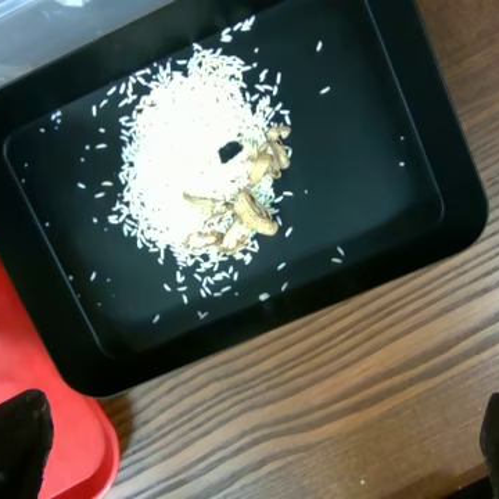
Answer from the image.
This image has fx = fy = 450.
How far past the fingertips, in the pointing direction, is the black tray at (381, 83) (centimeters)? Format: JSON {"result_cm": 22.2}
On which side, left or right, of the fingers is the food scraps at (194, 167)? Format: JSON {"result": "left"}
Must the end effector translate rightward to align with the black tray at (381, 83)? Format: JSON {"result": true}
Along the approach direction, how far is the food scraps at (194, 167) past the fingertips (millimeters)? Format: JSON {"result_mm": 204}
